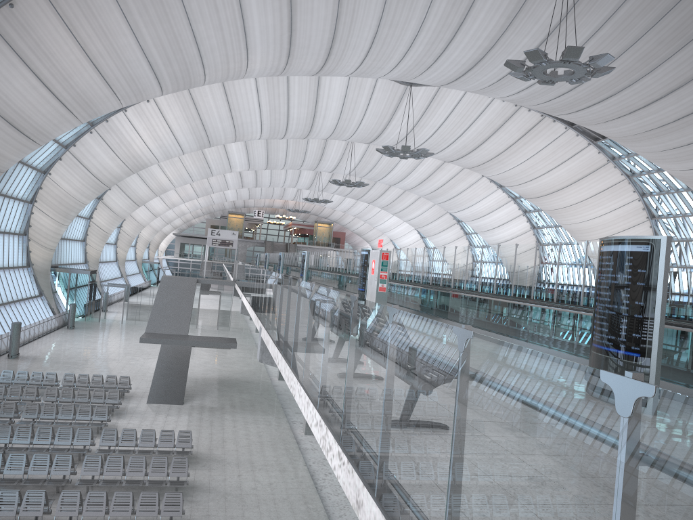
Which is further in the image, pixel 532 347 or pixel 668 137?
pixel 668 137

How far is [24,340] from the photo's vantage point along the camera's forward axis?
35.6m

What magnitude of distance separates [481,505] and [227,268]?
5751 cm

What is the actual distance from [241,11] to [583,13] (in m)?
14.8

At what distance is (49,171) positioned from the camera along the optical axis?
4013 centimetres

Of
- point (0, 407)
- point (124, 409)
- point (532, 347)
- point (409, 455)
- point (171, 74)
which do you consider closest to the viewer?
point (409, 455)

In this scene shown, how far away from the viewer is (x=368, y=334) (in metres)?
3.74

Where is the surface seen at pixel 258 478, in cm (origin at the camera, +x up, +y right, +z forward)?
(-623, -252, 1712)

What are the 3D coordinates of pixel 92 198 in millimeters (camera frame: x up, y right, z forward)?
(4634, -19228, 45411)

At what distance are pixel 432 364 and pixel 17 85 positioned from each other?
2613 centimetres

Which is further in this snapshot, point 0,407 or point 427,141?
point 427,141

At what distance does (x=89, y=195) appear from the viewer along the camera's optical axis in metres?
44.4

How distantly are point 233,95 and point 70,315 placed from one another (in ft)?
63.9

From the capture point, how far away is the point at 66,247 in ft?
174

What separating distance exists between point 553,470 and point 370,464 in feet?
6.30

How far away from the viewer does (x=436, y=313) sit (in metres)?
15.6

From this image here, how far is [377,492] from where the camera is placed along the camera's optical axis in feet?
10.7

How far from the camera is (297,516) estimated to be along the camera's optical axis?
48.6ft

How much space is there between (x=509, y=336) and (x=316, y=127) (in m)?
37.3

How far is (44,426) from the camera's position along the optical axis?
17.3m

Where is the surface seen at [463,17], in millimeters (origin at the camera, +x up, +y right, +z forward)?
(10751, 5188, 26669)

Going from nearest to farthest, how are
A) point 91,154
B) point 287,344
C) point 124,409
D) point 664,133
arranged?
point 287,344, point 124,409, point 664,133, point 91,154

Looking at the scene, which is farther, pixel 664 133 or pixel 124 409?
pixel 664 133
